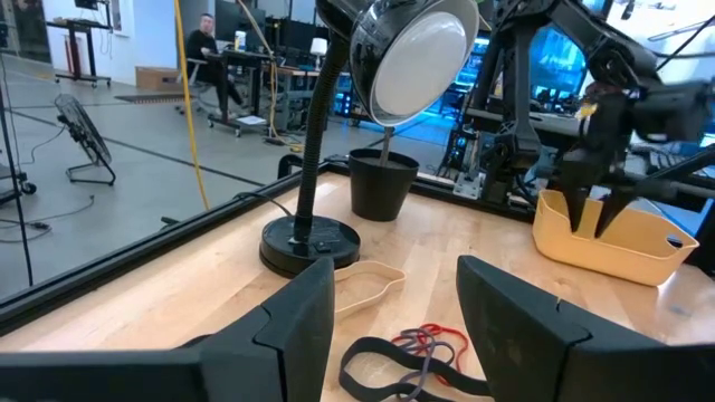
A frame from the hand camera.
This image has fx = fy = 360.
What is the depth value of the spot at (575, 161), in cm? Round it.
It's about 50 cm away.
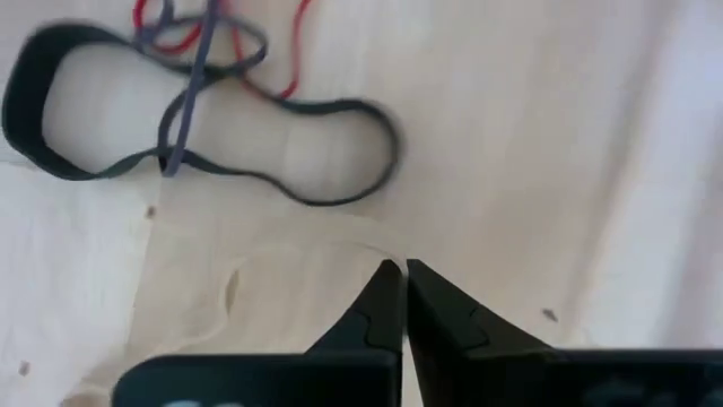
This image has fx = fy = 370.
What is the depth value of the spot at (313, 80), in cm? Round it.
It's about 16 cm away.
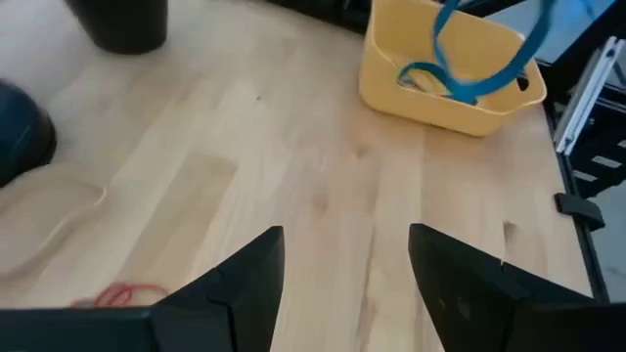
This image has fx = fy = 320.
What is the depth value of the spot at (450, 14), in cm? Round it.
It's about 39 cm away.
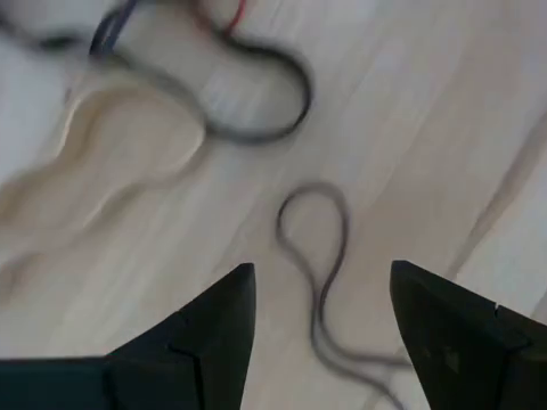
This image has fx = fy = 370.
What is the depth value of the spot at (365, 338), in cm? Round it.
It's about 17 cm away.
